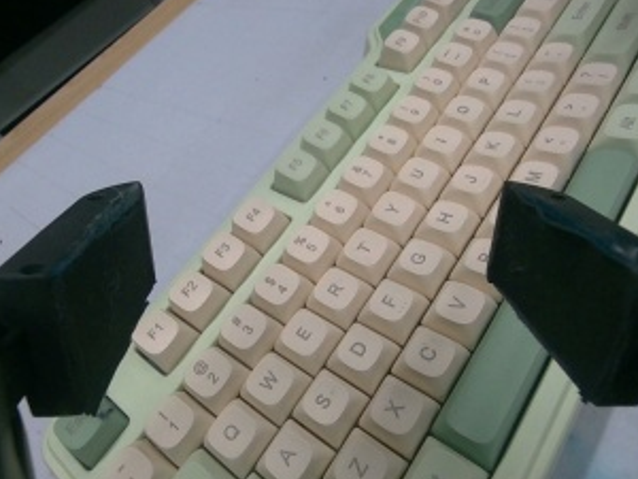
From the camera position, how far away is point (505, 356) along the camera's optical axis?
0.134 metres

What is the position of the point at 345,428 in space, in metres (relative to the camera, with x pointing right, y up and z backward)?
(0.008, -0.056, -0.136)

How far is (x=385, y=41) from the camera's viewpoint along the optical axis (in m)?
0.222

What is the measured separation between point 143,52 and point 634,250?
0.406 metres

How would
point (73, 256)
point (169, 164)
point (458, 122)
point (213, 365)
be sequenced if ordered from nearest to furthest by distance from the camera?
point (73, 256) → point (213, 365) → point (458, 122) → point (169, 164)

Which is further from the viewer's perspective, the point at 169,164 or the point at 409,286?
the point at 169,164

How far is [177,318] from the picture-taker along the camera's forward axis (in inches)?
6.57

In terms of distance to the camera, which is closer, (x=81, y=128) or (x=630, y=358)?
(x=630, y=358)

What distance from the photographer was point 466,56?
208 millimetres

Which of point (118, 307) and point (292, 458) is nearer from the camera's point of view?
point (118, 307)

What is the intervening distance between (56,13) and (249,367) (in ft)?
5.618

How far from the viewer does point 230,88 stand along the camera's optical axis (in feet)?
1.031

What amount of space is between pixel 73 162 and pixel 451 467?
308mm

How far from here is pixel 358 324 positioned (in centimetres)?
15.3

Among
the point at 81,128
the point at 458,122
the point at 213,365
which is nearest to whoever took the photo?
the point at 213,365

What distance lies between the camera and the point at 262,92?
0.300m

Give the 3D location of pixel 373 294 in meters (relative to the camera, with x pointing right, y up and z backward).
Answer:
(0.018, -0.019, -0.156)

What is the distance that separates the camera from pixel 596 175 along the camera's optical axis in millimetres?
160

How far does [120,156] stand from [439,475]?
0.274m

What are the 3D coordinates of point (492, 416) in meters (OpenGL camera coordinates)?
(0.047, -0.048, -0.126)

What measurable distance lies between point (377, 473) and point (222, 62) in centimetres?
30.2

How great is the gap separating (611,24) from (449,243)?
4.99 inches

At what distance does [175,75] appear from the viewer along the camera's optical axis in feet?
1.142
